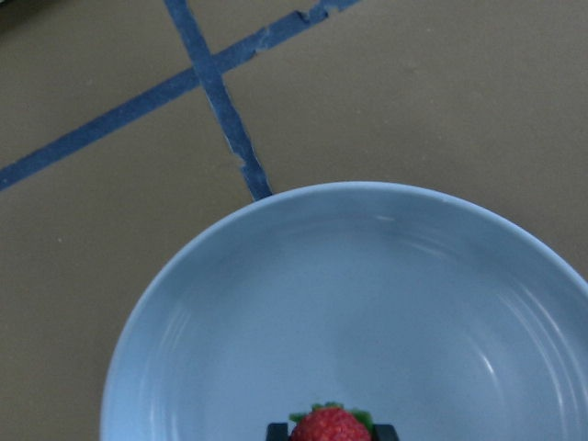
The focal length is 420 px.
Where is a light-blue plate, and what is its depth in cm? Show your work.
Pixel: (392, 300)
Opposite edges: (344, 183), (344, 402)
Size in pixels = 402 - 183 = 219 px
Actual size: about 9.6 cm
Depth = focal length * actual size / size in pixels = 420 * 9.6 / 219 = 18.4 cm
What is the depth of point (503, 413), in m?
0.175
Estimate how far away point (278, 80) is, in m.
0.199
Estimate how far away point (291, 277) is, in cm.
18.9
